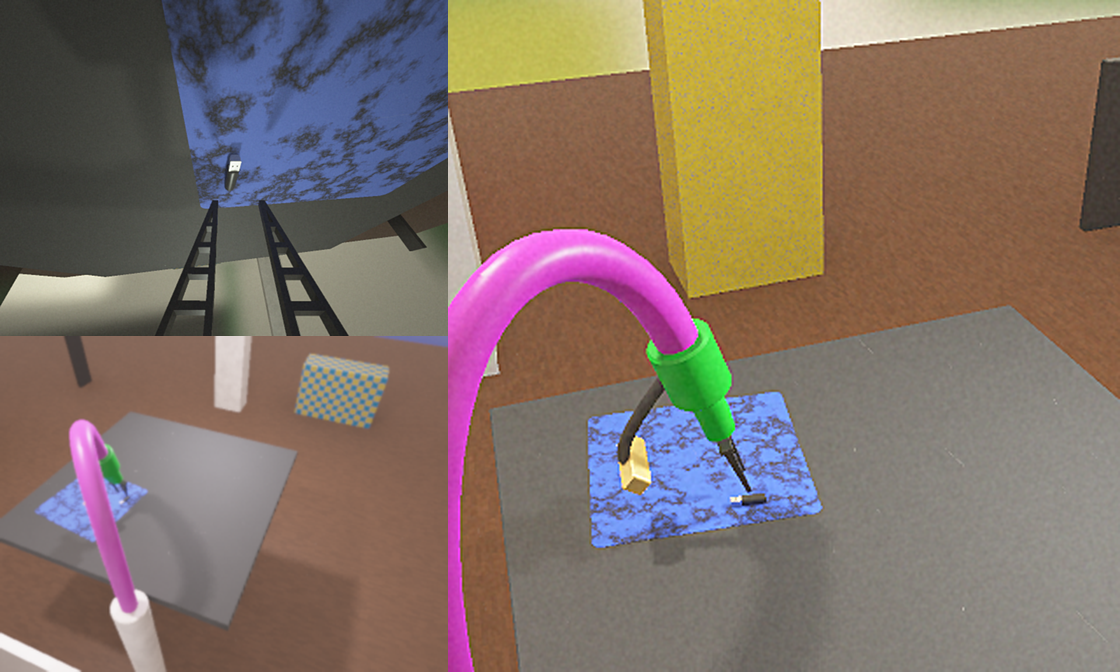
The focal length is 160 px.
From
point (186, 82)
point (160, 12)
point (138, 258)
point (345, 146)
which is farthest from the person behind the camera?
point (138, 258)

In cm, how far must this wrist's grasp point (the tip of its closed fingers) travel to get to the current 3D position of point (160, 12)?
10.9

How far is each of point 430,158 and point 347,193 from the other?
0.079 metres

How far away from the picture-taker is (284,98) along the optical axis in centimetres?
9.4

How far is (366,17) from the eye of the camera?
0.224 feet

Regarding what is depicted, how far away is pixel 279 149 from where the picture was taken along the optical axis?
0.421ft

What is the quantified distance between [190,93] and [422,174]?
10.73 inches

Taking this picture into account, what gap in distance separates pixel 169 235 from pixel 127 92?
0.246m

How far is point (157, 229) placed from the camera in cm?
24.3

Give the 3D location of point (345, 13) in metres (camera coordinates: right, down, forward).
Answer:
(0.050, -0.064, 0.067)

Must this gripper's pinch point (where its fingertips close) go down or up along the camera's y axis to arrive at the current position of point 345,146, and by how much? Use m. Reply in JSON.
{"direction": "up", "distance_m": 0.044}

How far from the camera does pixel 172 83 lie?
83mm

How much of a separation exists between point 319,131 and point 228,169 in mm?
73

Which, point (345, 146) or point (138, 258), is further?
point (138, 258)

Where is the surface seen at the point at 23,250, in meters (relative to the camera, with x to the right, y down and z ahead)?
(-0.326, 0.135, 0.261)

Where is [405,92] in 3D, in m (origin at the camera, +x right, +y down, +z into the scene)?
(0.111, -0.046, 0.099)

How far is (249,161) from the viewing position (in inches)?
5.37

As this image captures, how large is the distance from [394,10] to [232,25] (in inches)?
2.68

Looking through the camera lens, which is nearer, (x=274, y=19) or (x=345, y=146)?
(x=274, y=19)

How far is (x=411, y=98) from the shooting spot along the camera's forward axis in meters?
0.102

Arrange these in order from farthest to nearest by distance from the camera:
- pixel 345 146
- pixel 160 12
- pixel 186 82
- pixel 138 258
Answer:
pixel 138 258 → pixel 345 146 → pixel 186 82 → pixel 160 12

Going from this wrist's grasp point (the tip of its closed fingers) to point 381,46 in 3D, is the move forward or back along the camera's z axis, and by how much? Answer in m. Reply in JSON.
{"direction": "back", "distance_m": 0.042}

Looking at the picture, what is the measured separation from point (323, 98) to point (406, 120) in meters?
0.077

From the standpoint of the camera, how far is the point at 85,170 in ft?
0.416

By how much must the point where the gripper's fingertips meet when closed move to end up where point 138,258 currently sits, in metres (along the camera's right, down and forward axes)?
(-0.215, 0.190, 0.263)

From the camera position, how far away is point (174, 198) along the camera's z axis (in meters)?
0.175

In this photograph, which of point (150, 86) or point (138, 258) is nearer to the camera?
point (150, 86)
